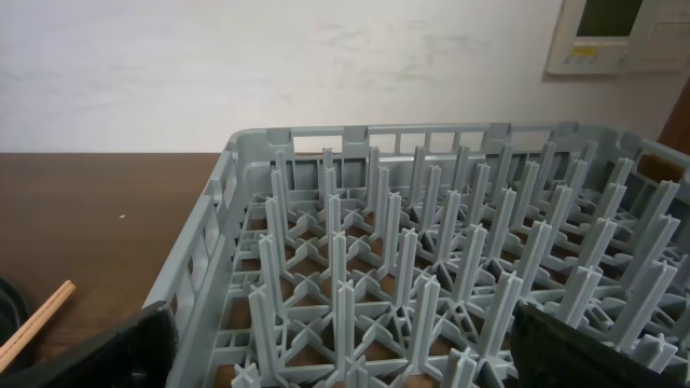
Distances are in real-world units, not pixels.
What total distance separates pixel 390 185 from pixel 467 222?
0.118m

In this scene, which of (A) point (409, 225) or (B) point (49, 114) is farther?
(B) point (49, 114)

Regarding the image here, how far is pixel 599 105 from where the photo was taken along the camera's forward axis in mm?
595

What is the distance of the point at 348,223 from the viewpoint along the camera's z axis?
1.339 ft

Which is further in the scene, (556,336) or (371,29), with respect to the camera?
(371,29)

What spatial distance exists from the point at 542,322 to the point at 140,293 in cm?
35.2

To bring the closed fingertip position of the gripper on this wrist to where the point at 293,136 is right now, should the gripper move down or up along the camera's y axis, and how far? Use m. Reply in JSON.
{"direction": "up", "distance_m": 0.106}

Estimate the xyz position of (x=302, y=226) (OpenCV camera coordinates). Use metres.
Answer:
(-0.045, 0.038, 0.395)

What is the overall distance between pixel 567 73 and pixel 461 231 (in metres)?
0.372

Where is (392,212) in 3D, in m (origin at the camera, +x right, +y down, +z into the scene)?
(0.049, 0.019, 0.337)

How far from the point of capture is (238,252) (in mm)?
357

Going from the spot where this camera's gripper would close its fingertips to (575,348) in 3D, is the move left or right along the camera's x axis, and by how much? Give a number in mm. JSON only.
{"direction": "right", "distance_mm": 47}

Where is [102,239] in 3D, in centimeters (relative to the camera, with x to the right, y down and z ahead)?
(-27.9, 5.5, 40.5)

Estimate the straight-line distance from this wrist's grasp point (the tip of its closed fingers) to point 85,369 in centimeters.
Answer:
5.6

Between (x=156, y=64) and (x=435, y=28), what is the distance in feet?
1.438

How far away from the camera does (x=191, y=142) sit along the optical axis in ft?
2.028

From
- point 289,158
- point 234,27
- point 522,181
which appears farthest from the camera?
point 234,27

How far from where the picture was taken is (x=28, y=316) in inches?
11.88

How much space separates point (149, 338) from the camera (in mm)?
82

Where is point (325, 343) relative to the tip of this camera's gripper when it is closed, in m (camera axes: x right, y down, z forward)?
(-0.013, 0.080, 0.171)

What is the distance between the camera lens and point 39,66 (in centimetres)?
55.1

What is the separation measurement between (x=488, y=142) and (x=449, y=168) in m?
0.063

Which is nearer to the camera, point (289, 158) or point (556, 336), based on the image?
point (556, 336)

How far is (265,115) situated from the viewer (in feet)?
1.952

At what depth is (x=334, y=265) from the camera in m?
0.265

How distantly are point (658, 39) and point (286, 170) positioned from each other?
0.608m

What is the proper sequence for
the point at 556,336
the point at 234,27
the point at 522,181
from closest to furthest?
the point at 556,336 → the point at 522,181 → the point at 234,27
